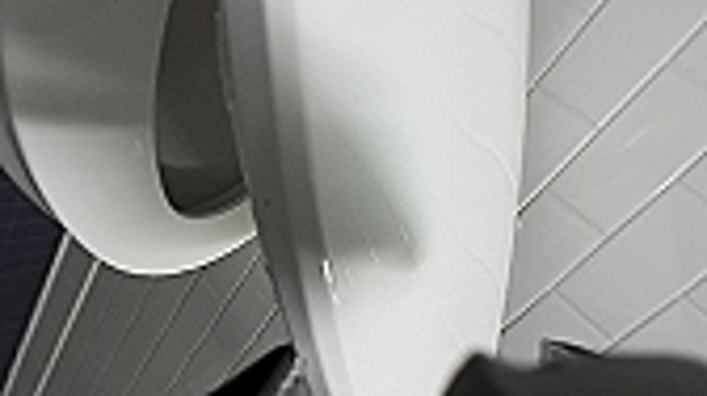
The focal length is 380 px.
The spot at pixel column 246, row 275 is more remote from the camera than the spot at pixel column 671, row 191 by 20.2 cm.
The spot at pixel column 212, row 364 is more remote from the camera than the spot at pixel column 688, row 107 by 27.2 cm.
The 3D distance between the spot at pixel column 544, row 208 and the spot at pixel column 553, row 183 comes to 2.8 cm.
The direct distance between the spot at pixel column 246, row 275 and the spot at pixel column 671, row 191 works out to 50.1 cm.
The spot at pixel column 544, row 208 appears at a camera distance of 39.6 cm.
